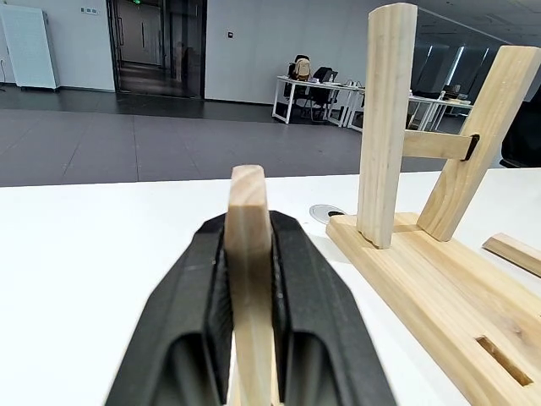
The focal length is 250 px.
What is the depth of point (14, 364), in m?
0.16
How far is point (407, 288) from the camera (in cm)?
23.7
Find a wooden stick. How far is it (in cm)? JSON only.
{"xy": [391, 23], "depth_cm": 20.1}
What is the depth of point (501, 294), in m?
0.25
